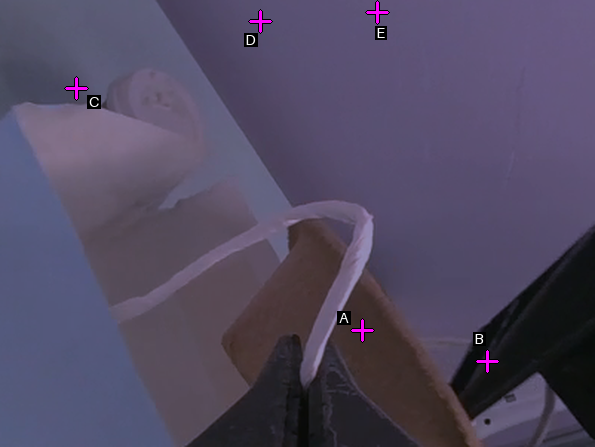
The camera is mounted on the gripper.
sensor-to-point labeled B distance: 19.3 centimetres
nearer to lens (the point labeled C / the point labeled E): the point labeled C
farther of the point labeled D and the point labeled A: the point labeled D
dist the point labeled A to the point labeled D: 71.7 centimetres
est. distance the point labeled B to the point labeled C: 53.3 centimetres
